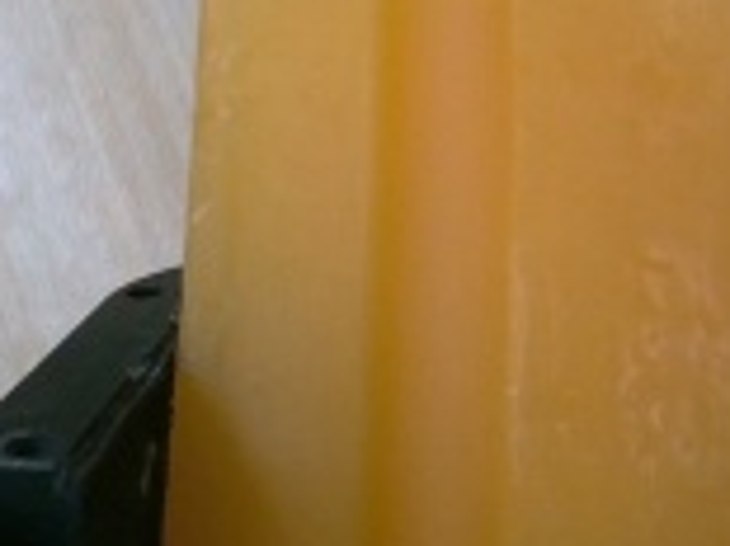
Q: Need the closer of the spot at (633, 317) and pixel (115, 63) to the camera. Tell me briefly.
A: Closer: the spot at (633, 317)
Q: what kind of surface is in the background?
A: It's a pale, light-coloured surface with a faint wood-like grain.
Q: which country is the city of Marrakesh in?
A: Morocco
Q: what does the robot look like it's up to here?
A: The gripper seems to be right up close to a yellow-orange plastic-looking object, maybe to handle it.
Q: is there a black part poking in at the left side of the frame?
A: Yes, at the lower left.
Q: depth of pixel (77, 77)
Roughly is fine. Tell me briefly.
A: Roughly 0.16 m.
